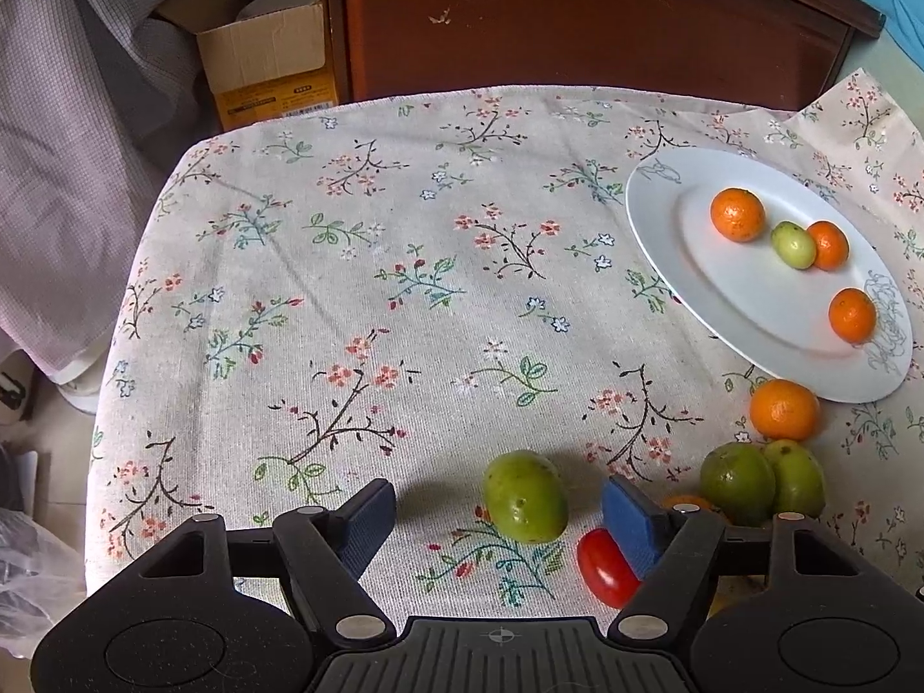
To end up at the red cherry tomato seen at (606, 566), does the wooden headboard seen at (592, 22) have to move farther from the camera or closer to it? closer
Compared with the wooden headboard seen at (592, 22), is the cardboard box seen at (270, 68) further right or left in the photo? left
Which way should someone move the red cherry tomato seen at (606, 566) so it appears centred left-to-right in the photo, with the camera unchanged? left
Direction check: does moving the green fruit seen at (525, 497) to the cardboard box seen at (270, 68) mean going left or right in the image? left
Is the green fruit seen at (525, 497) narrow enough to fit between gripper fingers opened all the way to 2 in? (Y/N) Y
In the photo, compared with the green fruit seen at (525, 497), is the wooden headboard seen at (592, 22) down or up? up
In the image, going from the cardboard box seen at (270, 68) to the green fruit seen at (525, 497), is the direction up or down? down
